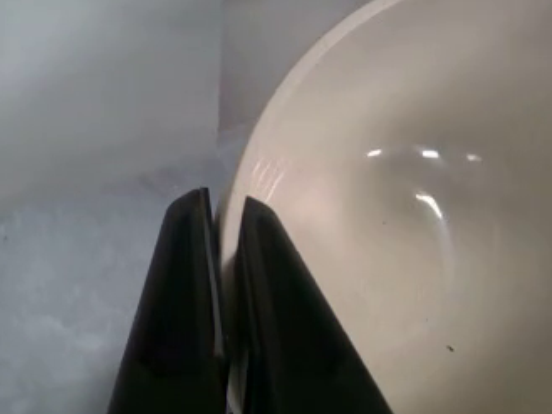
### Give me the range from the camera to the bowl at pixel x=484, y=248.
Roughly 187 millimetres

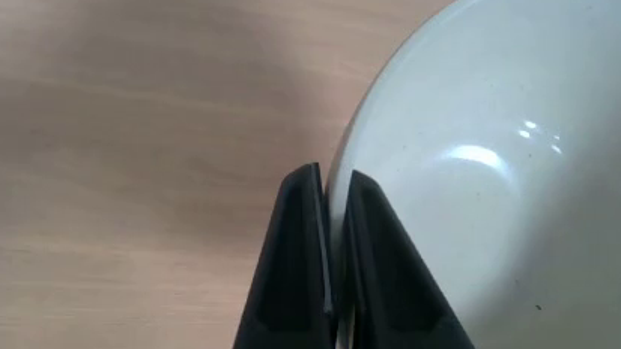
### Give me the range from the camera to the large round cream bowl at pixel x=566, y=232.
Roughly 184 millimetres

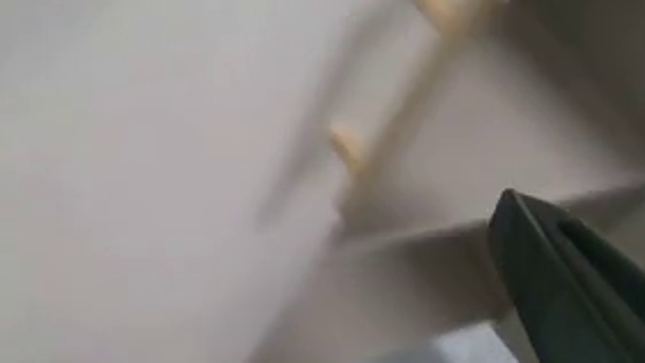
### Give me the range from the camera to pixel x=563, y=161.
Roughly 698 millimetres

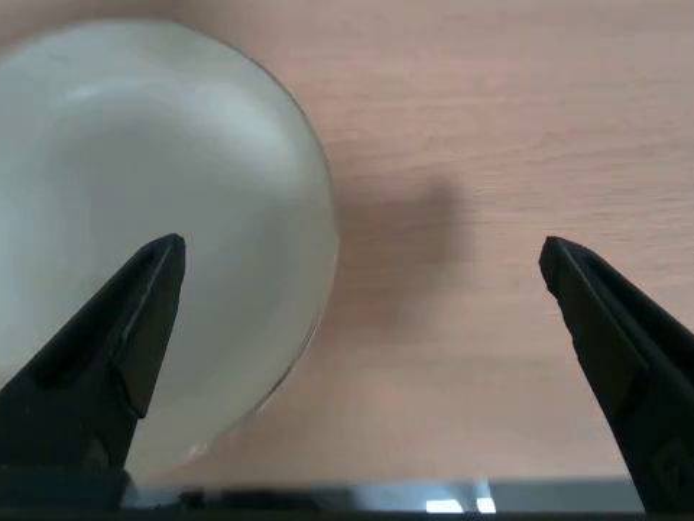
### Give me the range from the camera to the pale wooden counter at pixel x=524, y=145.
Roughly 174 millimetres

